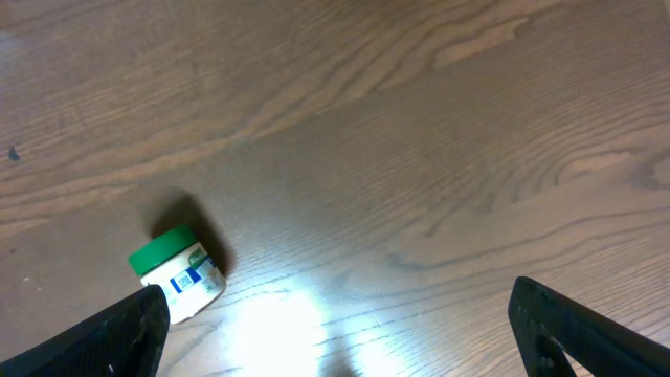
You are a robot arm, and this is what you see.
Compute the lateral displacement of the jar from the center of the fingertips.
152mm left
How far left or right of the fingertips is the green lid?
158mm left
How far in the gripper's pointing direction does the jar lie beyond the fingertips?
Approximately 189mm
How far forward of the tool tip is the green lid, along the tool axis?
Approximately 213mm
